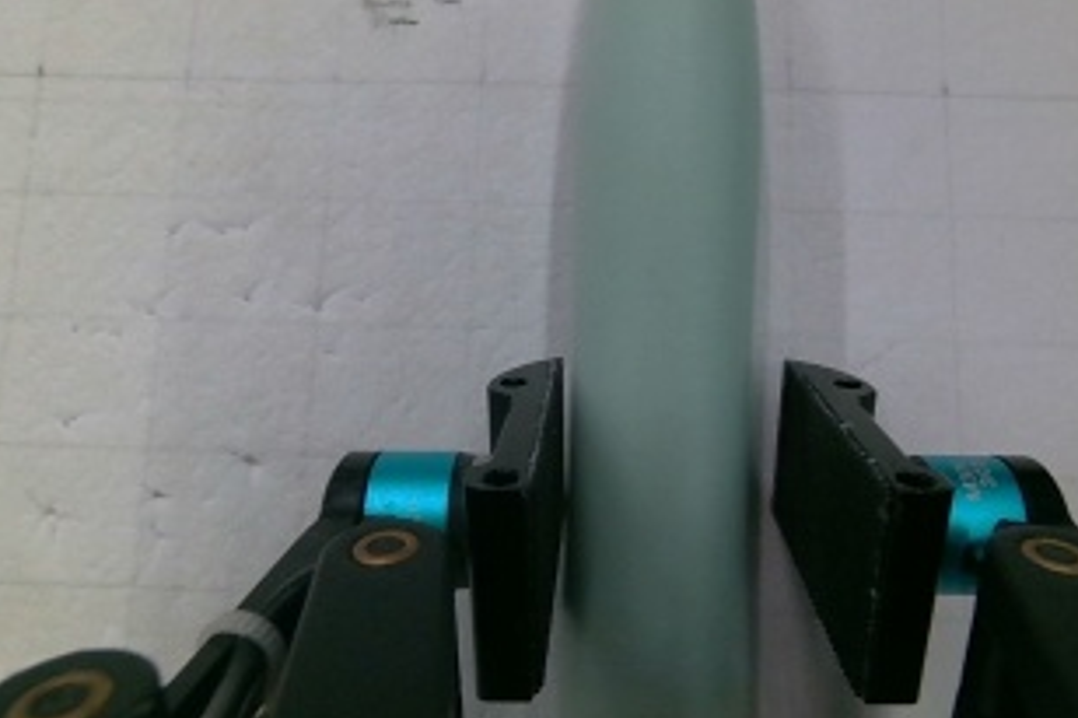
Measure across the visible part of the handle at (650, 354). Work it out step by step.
True span ~ 2.1 cm
Endpoints: (572, 353), (754, 356)
Span in the image = sqrt((754 - 572)**2 + (356 - 353)**2) = 182 px
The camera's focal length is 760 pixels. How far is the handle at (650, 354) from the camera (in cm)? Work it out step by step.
Depth = focal length * true span / span in the image = 760 * 2.1 / 182 = 8.8 cm
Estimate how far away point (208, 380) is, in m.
0.110
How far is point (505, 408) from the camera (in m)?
0.085
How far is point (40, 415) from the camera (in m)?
0.110
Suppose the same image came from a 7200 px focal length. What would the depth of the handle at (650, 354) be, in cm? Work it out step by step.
Depth = focal length * true span / span in the image = 7200 * 2.1 / 182 = 83.1 cm
